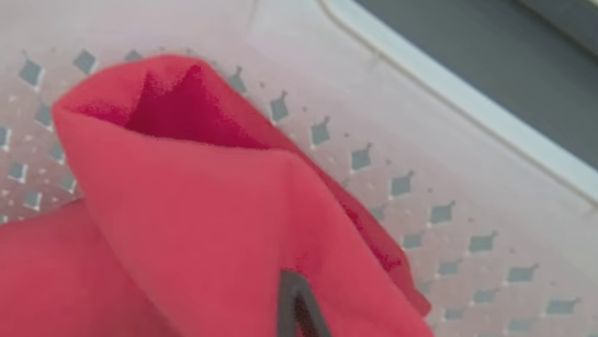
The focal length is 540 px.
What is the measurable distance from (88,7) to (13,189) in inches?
2.65

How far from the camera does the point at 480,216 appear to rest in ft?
0.360

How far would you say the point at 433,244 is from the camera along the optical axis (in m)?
0.120

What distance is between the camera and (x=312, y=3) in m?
0.101

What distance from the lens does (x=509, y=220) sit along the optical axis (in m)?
0.106

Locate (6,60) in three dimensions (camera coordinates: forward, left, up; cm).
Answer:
(12.4, 6.8, 2.5)

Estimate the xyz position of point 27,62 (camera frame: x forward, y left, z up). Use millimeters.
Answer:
(125, 63, 25)

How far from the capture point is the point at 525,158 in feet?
0.321

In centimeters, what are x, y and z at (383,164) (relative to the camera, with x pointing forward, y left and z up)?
(11.5, -1.8, 0.1)

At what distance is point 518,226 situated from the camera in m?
0.106

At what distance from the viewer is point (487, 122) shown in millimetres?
98

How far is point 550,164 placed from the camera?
0.317 ft

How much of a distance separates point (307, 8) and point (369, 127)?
0.087 ft

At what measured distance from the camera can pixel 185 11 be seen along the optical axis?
11.4 cm

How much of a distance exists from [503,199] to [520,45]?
0.194 metres

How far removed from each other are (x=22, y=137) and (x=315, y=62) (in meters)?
0.085
